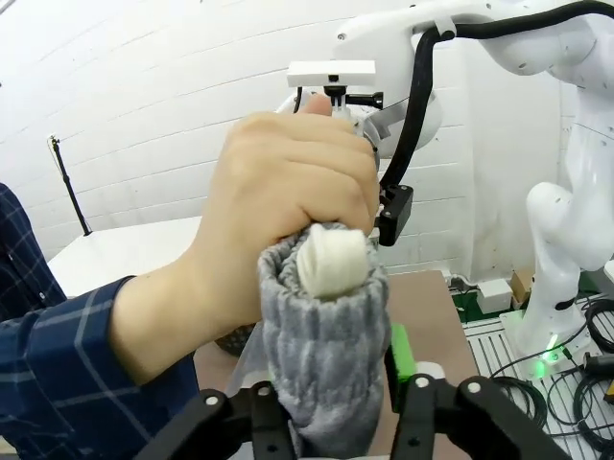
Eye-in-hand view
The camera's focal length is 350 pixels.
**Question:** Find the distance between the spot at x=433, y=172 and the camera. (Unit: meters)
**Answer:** Somewhere near 1.614 meters.

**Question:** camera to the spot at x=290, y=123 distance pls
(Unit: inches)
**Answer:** It's about 6.9 inches away.

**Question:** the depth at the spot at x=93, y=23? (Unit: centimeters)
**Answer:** That's 140.1 centimeters.

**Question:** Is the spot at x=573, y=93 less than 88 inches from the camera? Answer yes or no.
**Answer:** Yes

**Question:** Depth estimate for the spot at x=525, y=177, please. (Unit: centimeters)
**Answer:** Around 153.6 centimeters.

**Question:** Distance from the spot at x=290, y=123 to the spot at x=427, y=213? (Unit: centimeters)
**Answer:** That's roughly 167.2 centimeters.

